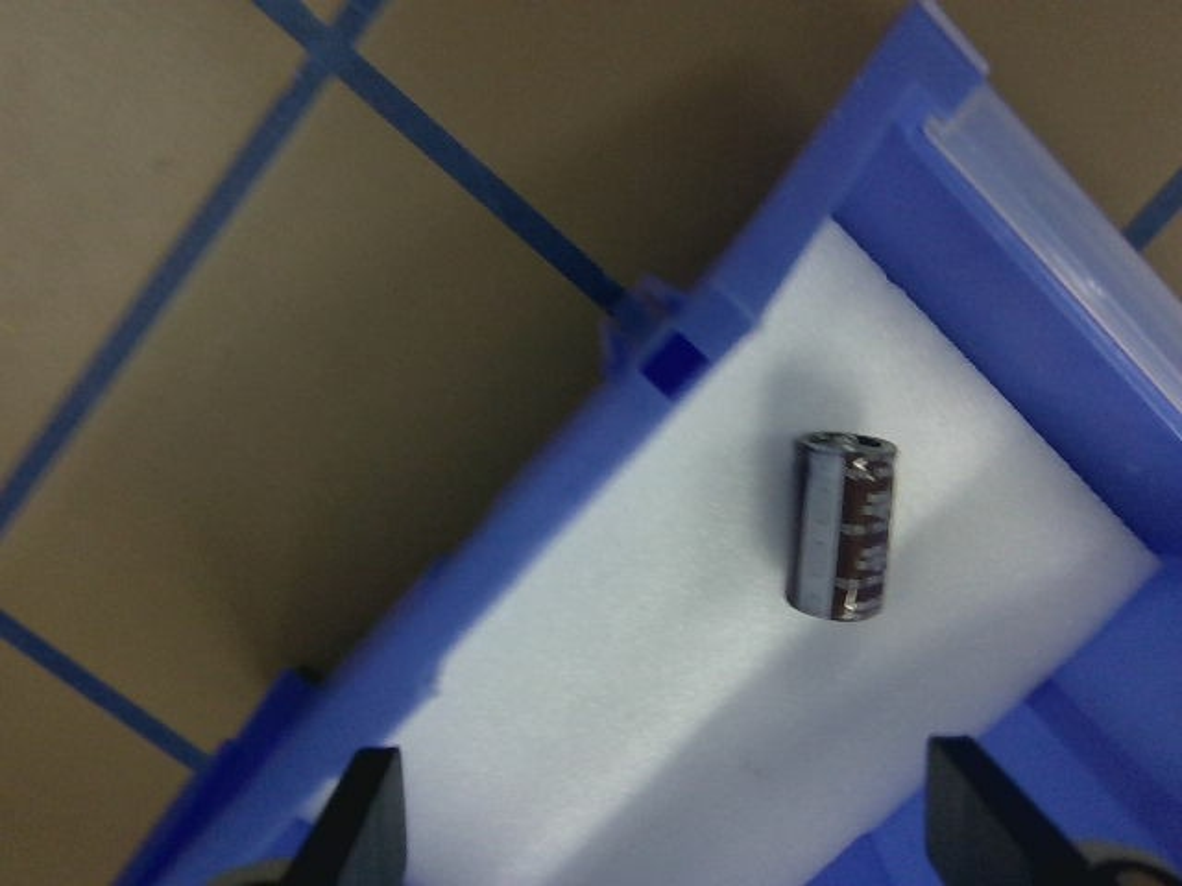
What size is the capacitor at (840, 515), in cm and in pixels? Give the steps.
Real size ≈ 6.4 cm
Endpoints: (831, 620), (848, 432)
Size in the image = √((848 - 831)² + (620 - 432)²) = 189 px
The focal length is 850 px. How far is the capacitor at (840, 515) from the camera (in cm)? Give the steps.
Depth = focal length · real size / size in the image = 850 · 6.4 / 189 = 28.8 cm
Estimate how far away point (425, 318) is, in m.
0.273
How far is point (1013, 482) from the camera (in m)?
0.296
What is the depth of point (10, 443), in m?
0.282
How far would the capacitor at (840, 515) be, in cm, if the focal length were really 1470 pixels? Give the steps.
Depth = focal length · real size / size in the image = 1470 · 6.4 / 189 = 49.8 cm
